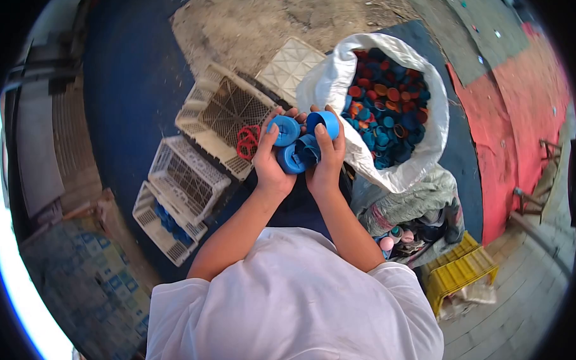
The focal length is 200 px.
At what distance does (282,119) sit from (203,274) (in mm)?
336

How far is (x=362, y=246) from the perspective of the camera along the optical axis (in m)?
0.365

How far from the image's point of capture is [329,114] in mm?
317

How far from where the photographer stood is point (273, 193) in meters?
0.340

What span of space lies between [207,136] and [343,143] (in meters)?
0.755

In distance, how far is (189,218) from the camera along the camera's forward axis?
93.0cm

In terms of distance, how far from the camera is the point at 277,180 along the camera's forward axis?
1.091 ft

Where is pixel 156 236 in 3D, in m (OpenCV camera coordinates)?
(-0.900, 0.381, 1.068)

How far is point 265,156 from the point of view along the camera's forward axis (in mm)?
312

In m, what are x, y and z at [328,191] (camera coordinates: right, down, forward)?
(0.072, 0.021, 0.339)

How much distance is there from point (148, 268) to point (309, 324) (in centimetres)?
298.5

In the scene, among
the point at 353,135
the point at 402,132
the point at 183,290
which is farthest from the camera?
the point at 402,132

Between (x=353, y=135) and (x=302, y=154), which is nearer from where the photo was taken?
(x=302, y=154)

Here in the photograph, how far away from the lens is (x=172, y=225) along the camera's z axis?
1.117 m

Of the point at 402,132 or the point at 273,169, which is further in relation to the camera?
the point at 402,132

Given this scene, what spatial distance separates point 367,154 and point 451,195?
466 mm

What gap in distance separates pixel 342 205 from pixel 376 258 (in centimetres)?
14.7

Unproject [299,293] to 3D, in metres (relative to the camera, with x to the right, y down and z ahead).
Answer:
(0.016, 0.150, 0.227)

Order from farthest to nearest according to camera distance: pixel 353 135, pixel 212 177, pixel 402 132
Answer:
pixel 212 177 → pixel 402 132 → pixel 353 135

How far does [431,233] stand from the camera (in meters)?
0.686

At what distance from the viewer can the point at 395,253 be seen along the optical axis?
0.794 m

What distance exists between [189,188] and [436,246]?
4.401ft
